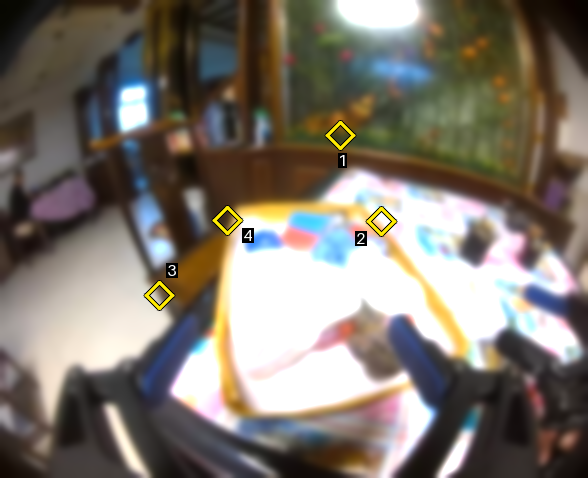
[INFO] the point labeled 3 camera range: 74 centimeters
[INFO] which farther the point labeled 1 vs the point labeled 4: the point labeled 4
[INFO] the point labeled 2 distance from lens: 45 centimeters
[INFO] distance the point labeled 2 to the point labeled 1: 111 centimeters
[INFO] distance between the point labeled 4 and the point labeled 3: 112 centimeters
